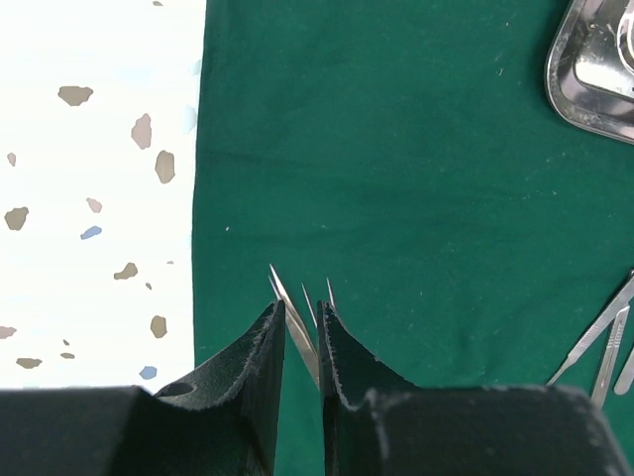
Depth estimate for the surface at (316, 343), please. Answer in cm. 28.4 cm
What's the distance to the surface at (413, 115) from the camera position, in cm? 22.0 cm
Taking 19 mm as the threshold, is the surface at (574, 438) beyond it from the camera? yes
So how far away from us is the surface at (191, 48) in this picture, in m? 0.205 m
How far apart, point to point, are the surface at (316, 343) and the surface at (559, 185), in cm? 19.2 cm
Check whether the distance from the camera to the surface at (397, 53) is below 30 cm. yes
